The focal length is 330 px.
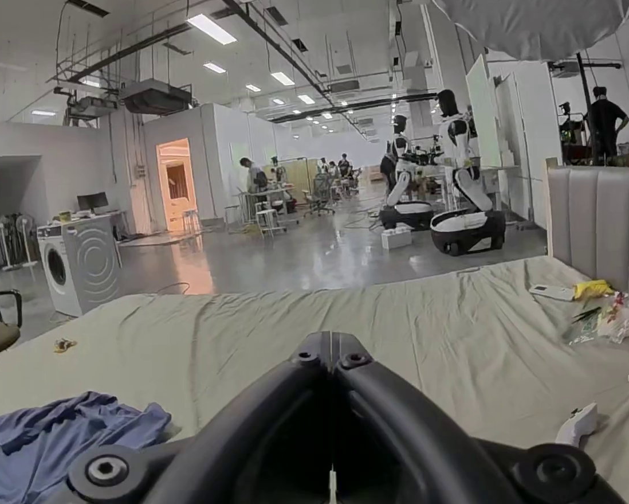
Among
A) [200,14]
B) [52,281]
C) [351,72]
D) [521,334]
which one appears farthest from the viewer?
[351,72]

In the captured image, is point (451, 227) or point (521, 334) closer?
point (521, 334)

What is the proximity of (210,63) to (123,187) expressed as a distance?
3.868 m

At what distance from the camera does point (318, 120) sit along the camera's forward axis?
7245 millimetres

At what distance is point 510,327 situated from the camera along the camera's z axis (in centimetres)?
71.1

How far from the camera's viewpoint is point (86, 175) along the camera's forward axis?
643.4 centimetres

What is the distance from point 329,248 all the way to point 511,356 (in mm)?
3596

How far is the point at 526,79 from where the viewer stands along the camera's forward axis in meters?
2.392

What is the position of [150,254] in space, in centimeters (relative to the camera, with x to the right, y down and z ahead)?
(-298.8, 13.7, 551.9)

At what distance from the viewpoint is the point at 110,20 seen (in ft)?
16.377

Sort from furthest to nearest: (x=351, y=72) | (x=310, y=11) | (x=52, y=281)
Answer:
(x=351, y=72) → (x=310, y=11) → (x=52, y=281)

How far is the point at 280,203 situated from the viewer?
6.414 metres

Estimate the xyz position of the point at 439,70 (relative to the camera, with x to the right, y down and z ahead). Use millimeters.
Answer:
(2359, -3357, 5155)

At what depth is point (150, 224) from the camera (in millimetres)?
7526

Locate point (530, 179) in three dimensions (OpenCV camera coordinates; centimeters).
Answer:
(233.8, -70.2, 293.7)

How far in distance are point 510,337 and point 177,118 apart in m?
8.293

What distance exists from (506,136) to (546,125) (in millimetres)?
1426

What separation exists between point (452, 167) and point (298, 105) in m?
5.875

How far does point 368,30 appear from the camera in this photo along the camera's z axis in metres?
6.865

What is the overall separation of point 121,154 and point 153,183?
1114mm

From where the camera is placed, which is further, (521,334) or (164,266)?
(164,266)

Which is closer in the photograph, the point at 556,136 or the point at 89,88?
the point at 556,136

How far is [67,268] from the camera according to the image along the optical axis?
2271 millimetres
